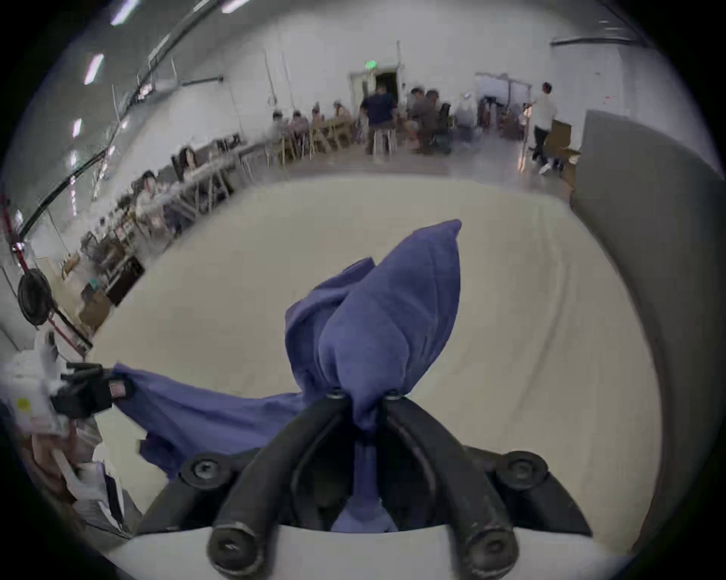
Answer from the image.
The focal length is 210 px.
Depth estimate for the spot at pixel (258, 126), please. (Unit: millimetres)
Answer: 5589 mm
Please tell me the depth of the spot at pixel (513, 141) as seen from the camera. (Unit: millimetres)
Answer: 4468 mm
Which is the far one, the spot at pixel (295, 194) or the spot at pixel (518, 181)?
Answer: The spot at pixel (518, 181)
Using depth, how far is the spot at pixel (295, 194) from the spot at pixel (196, 232)? (Unit: millimetres)
Answer: 665 mm
Estimate the camera's range to the spot at pixel (188, 324). (Unit: millimetres)
Answer: 489 mm
